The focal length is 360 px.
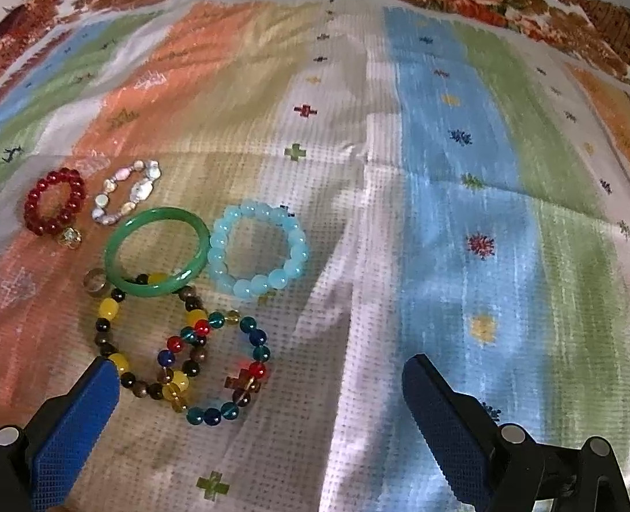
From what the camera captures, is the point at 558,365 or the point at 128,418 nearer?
the point at 128,418

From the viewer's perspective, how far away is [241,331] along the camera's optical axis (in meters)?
0.20

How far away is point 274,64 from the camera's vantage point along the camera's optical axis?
35.5 cm

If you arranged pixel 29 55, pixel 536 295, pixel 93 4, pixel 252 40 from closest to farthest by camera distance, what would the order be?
1. pixel 536 295
2. pixel 252 40
3. pixel 29 55
4. pixel 93 4

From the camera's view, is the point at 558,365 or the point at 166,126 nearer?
the point at 558,365

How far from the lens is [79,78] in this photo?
0.37 m

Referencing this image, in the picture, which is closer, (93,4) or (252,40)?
(252,40)

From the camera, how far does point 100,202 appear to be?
247 mm

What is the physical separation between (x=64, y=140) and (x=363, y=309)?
34.3 centimetres

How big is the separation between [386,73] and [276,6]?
10.57 inches

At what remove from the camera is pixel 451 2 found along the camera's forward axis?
507 millimetres

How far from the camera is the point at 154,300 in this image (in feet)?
0.68

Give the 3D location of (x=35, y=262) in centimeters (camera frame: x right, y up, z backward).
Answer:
(-21.8, -0.3, -21.6)

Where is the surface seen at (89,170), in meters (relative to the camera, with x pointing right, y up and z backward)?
(-0.204, 0.081, -0.271)

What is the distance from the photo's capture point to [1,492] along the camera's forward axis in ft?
0.12

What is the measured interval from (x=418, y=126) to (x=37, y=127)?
42.5 cm

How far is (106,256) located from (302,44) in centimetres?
34.0

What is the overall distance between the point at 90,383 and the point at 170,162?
8.97 inches

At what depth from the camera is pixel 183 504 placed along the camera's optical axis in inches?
5.43

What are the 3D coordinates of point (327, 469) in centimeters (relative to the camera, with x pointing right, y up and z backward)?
(0.9, -10.4, -15.2)

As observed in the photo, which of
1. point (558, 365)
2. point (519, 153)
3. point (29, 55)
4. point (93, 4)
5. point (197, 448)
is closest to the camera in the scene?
point (197, 448)

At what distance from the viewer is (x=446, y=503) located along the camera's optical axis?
144 mm

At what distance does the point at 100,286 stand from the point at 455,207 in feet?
0.84
